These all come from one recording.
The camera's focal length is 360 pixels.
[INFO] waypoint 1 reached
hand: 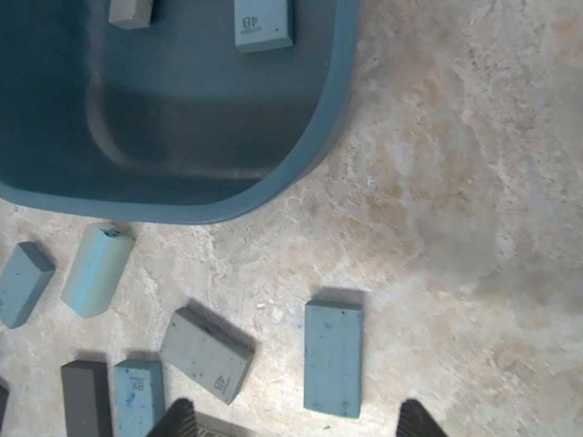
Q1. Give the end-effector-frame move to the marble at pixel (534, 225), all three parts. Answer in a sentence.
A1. 91 mm to the right, 20 mm up and 64 mm forward to get there.

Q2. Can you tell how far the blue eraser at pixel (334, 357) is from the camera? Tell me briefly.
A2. About 159 mm from the camera.

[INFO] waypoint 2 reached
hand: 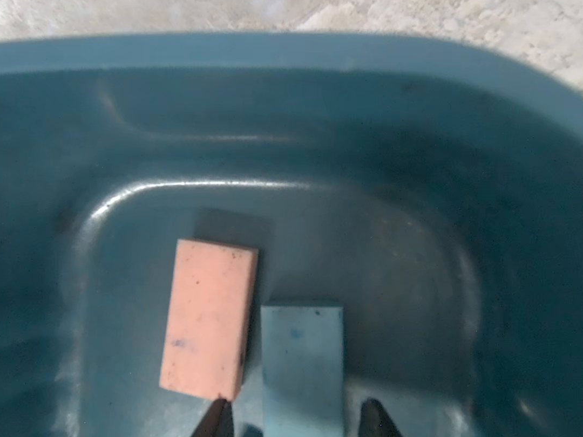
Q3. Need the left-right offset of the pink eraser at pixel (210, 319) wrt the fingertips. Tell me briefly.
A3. Around 28 mm to the left.

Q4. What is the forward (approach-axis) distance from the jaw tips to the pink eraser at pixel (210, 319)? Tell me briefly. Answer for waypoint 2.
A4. 24 mm more.

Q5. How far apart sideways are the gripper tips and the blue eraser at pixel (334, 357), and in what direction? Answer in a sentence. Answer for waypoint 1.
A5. It's 15 mm to the right.

